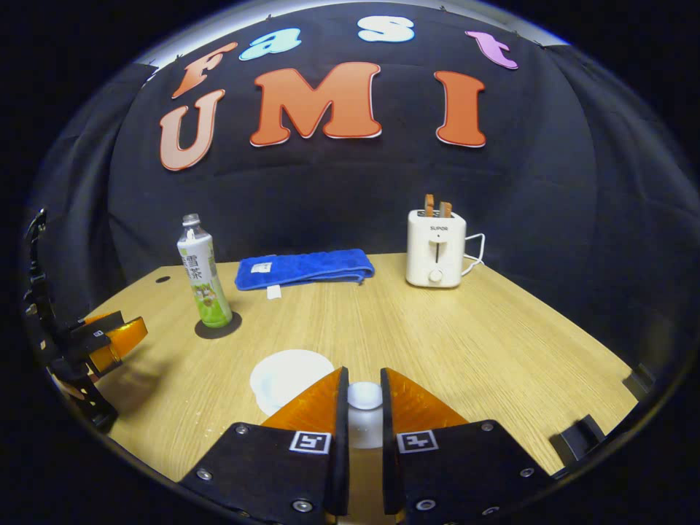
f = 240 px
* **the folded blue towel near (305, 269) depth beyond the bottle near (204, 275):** 0.252 metres
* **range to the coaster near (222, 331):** 0.353 metres
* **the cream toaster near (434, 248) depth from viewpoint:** 0.468 metres
